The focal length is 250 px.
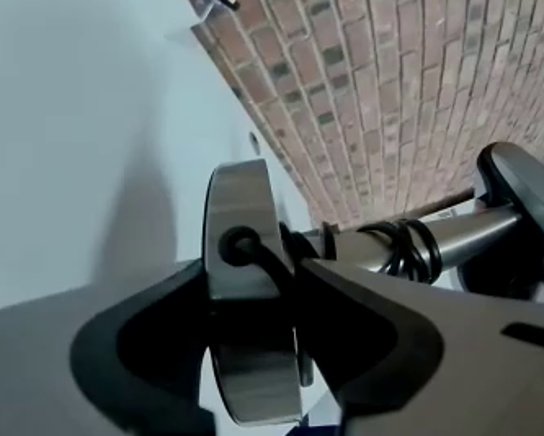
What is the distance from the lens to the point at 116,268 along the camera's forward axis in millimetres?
171

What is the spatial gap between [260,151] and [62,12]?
46.9 centimetres

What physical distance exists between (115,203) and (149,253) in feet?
0.176

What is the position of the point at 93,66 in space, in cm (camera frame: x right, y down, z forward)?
(-15.6, -12.2, 15.4)

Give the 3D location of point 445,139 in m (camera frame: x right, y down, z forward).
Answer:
(0.618, -0.239, 0.751)

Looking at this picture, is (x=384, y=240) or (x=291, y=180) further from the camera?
(x=291, y=180)

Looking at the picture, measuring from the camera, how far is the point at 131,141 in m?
0.197

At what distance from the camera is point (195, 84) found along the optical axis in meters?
0.322

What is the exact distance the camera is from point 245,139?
19.05 inches

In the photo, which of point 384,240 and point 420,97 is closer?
point 384,240

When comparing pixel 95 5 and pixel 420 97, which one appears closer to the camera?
pixel 95 5

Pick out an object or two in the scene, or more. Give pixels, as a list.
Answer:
- black cord [242, 250]

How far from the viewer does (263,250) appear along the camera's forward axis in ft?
0.324

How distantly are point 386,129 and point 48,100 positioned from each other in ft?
2.506

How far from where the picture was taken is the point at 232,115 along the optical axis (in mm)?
440

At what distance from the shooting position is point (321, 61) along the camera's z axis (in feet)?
1.427

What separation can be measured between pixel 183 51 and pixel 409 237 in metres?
0.374

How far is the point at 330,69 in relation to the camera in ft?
1.497
